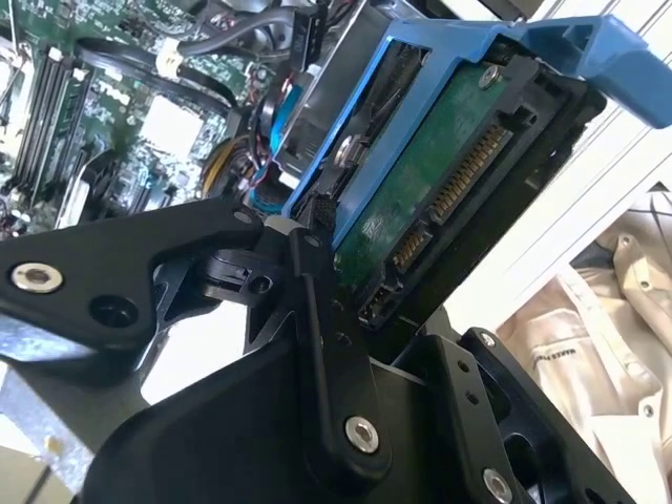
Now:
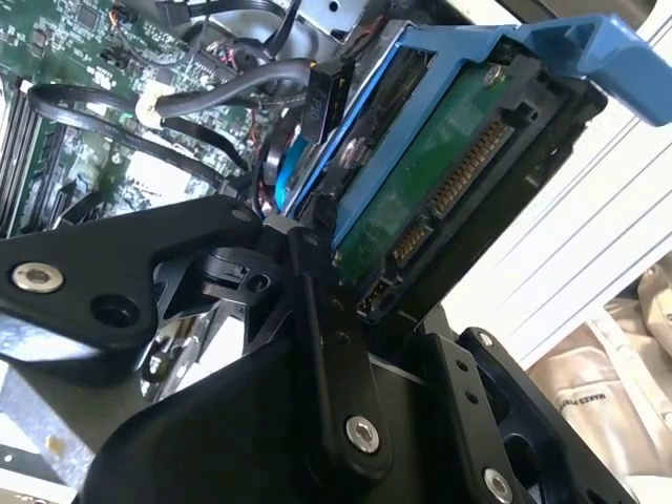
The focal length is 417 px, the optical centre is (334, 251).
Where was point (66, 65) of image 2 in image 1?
[88, 35]
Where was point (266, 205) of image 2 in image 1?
[263, 158]
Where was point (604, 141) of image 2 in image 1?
hidden
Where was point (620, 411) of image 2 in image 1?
[587, 363]
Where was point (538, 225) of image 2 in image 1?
hidden
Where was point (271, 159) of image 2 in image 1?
[266, 108]
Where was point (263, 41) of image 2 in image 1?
[260, 14]
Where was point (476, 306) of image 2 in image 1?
hidden
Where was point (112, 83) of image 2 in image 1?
hidden
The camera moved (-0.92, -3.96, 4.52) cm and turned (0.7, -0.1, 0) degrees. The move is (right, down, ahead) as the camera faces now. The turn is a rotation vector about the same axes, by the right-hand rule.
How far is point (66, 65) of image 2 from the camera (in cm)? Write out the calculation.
Same point in image 1: (88, 35)
Lens distortion: small
With the camera's turn undone = (88, 35) rotated by (-0.7, 0.1, 0) degrees = (91, 42)
Disparity in x = 91 − 66 = 25 px
Pixels from centre = 91 − 334 = -243 px
Depth = (focal length × move right − pixels from centre × move ahead) / disparity = (417 × (-0.92) − (-243) × 4.52) / 25 = (-383.64 − (-1098.36)) / 25 = 714.72 / 25 = 28.6 cm
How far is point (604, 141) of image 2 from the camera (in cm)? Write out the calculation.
Same point in image 1: hidden, so can't triangulate
Estimated depth ≈ 35.0 cm
